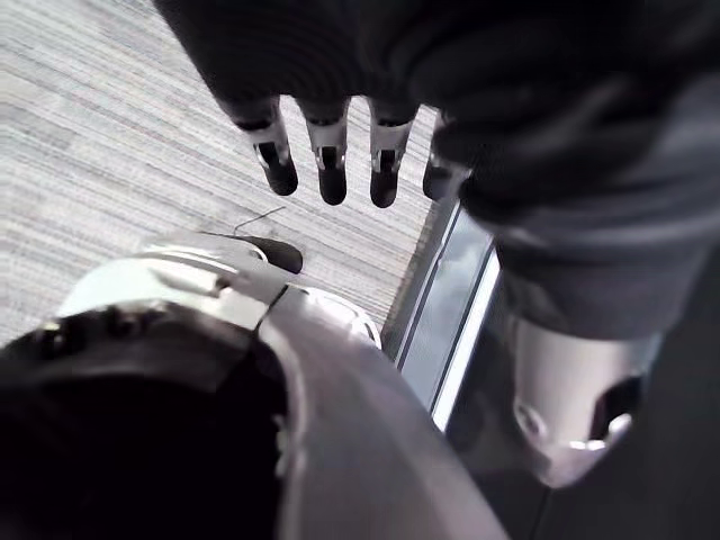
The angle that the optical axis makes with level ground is 76 degrees.
